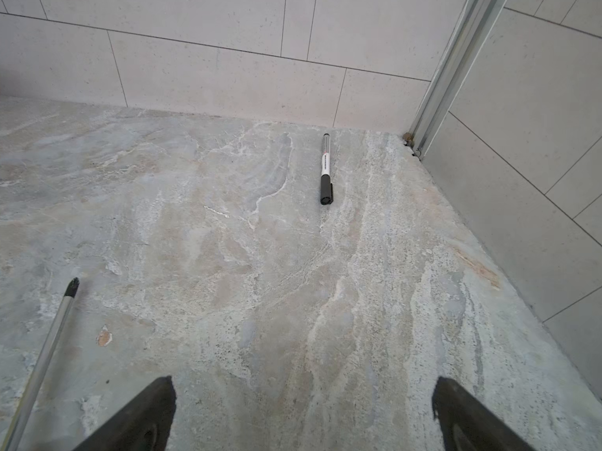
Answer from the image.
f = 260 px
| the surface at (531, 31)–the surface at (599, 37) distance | 2.9in. |
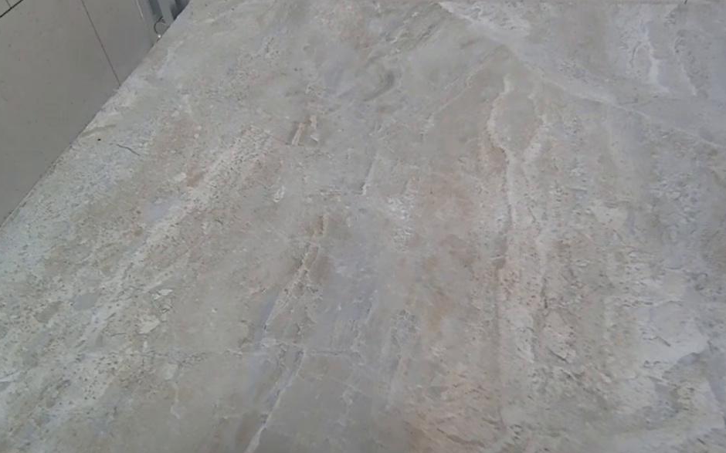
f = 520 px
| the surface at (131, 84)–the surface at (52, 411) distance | 8.4in. |
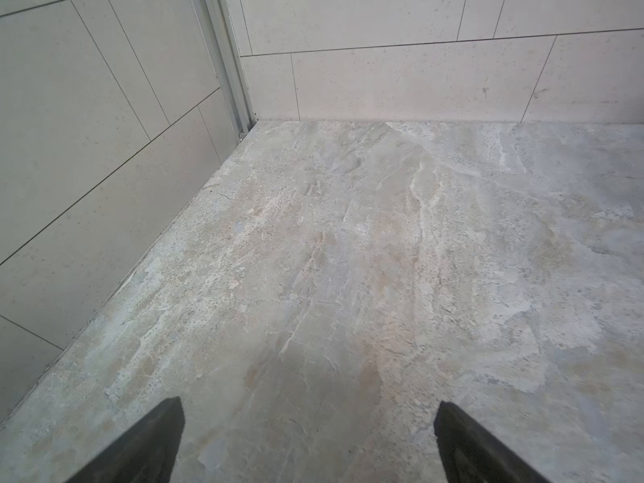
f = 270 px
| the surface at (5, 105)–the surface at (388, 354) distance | 12.3in. |
